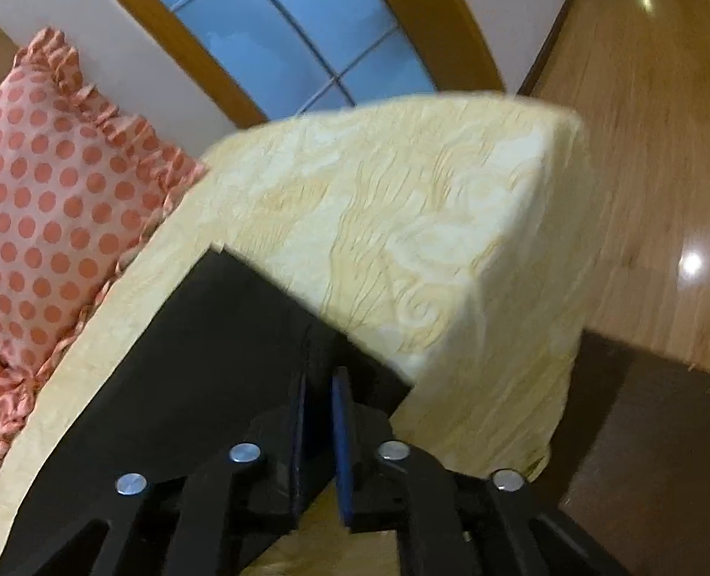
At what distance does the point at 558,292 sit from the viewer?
0.633ft

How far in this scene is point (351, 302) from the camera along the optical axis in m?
0.158

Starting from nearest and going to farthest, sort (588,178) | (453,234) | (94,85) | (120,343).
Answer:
(453,234)
(588,178)
(120,343)
(94,85)

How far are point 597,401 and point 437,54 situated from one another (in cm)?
145.7

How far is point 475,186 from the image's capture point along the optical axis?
16.1 centimetres

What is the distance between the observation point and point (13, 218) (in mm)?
315

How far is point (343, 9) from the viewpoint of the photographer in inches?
41.88

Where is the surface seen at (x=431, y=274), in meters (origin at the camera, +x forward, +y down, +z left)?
(0.146, -0.005, -0.031)

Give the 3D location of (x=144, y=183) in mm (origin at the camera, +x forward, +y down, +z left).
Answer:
(427, -144, 282)

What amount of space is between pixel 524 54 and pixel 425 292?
1914mm

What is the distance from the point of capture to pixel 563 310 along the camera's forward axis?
0.206 metres

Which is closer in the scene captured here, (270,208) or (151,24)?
(270,208)

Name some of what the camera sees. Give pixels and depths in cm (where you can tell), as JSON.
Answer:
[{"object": "pants", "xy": [212, 364], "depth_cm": 17.2}, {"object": "yellow bedspread", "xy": [438, 208], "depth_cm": 16.4}, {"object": "dark mat", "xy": [648, 436]}, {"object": "arched window", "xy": [271, 6]}]

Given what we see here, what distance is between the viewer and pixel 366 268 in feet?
0.542

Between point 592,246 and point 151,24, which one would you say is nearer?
point 592,246

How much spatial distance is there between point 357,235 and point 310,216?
45 millimetres

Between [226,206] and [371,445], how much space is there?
27.3 cm

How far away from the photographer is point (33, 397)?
359 mm
